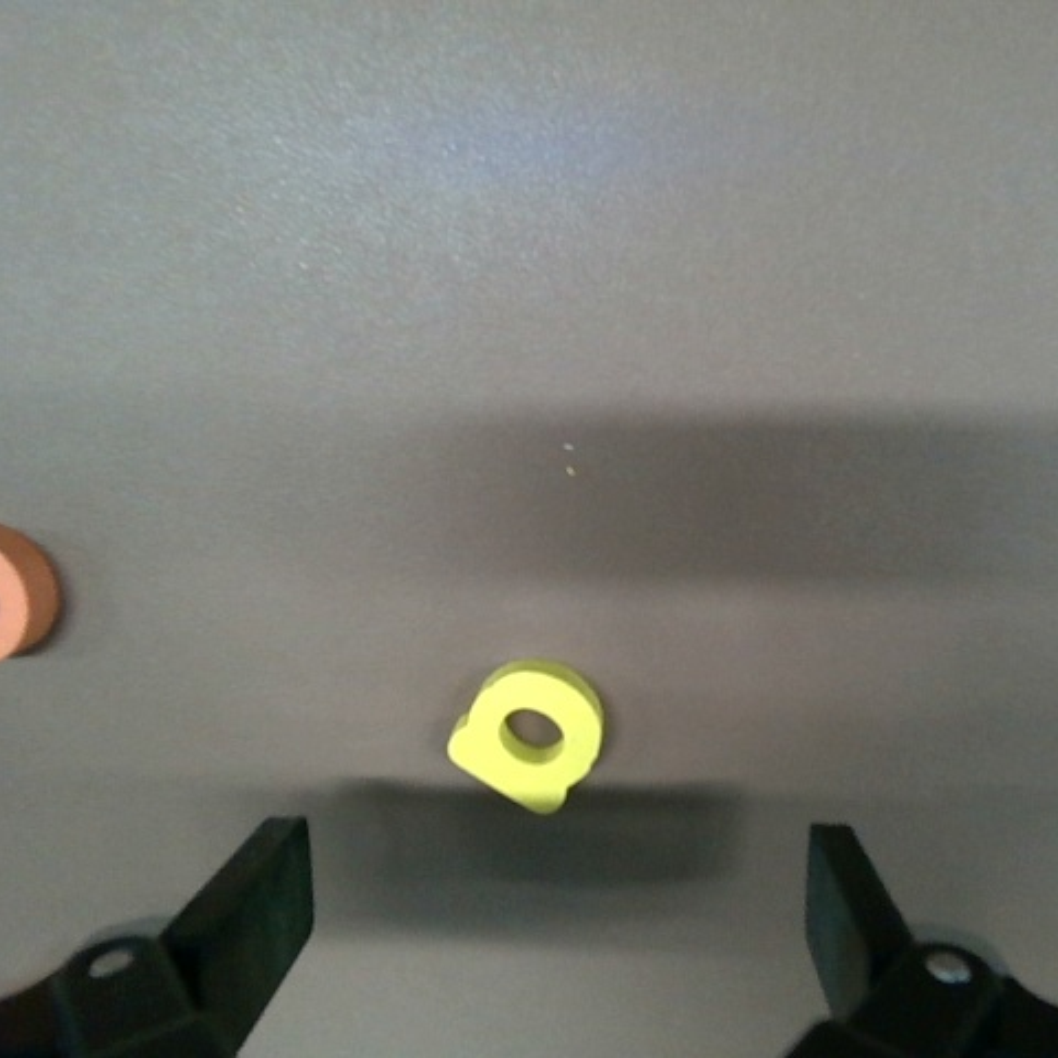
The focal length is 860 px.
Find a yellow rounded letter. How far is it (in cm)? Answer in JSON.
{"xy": [492, 750], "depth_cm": 15.4}
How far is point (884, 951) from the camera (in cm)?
11.3
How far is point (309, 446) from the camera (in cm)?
14.9
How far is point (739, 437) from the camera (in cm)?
14.9
